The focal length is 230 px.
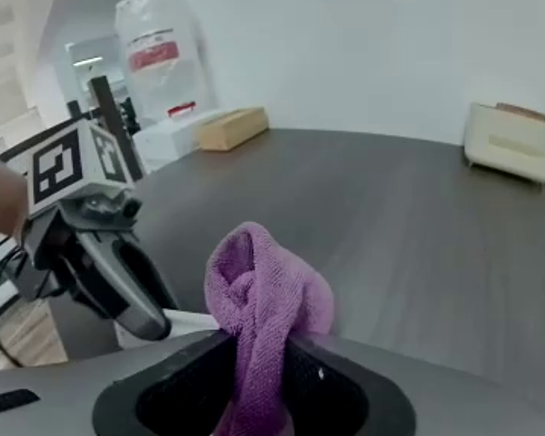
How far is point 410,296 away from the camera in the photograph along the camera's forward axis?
20.8 cm

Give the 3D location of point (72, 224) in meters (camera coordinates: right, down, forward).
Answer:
(-0.140, 0.004, 0.127)

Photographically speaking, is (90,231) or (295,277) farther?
(90,231)

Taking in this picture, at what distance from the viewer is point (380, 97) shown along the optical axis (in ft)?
1.834

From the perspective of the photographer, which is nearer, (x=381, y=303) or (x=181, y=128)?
(x=381, y=303)

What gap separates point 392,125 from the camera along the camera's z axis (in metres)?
0.582

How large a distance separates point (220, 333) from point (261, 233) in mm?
52

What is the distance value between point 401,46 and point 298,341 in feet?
2.220

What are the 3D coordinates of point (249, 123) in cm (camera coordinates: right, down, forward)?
(-7.3, -31.7, 73.2)

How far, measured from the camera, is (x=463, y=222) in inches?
11.05

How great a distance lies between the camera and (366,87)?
56.4 centimetres

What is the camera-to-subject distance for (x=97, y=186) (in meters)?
0.146

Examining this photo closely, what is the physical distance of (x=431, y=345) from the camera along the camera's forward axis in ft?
0.537

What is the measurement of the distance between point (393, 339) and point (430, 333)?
3.6cm

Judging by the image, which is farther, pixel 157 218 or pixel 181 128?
pixel 181 128

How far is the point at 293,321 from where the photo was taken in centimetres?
9.7

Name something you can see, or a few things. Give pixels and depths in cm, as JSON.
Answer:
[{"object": "purple cloth", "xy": [260, 298], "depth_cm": 9.7}]

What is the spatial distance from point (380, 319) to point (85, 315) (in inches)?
13.62
